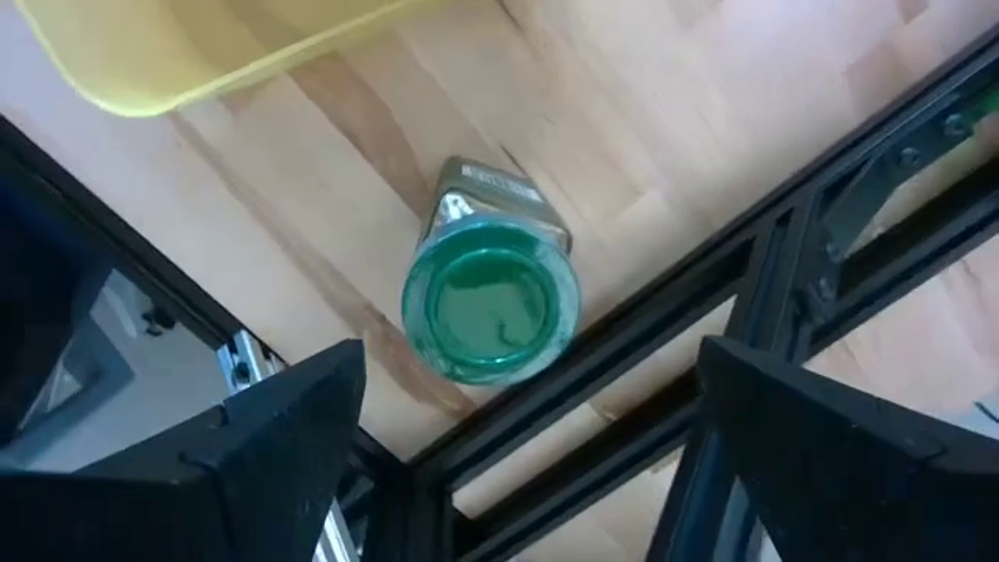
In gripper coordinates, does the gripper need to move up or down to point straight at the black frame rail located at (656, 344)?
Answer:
You'd move down.
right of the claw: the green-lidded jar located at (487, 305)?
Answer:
No.
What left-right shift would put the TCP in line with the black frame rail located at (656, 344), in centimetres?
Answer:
Probably 6.4 centimetres to the right.
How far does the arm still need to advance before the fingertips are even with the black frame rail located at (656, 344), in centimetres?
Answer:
Approx. 11.6 centimetres.
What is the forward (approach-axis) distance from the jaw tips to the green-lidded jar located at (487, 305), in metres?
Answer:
Something like 0.024 metres.
